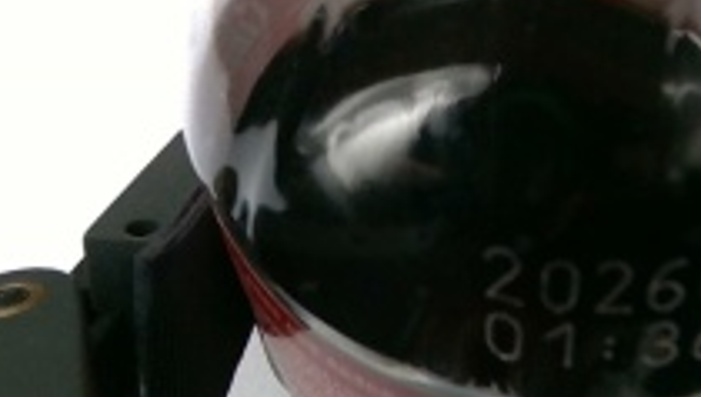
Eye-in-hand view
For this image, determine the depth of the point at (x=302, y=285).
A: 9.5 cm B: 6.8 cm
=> B
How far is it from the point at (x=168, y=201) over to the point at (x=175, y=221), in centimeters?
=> 0.4 cm
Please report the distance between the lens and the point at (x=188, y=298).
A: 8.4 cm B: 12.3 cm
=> A
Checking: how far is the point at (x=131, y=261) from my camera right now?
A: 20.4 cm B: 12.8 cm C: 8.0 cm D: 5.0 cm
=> C
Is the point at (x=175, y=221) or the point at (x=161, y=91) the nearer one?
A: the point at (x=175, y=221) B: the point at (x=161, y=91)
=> A
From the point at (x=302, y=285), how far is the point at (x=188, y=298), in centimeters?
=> 2.2 cm
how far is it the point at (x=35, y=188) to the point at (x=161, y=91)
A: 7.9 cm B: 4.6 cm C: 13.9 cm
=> B
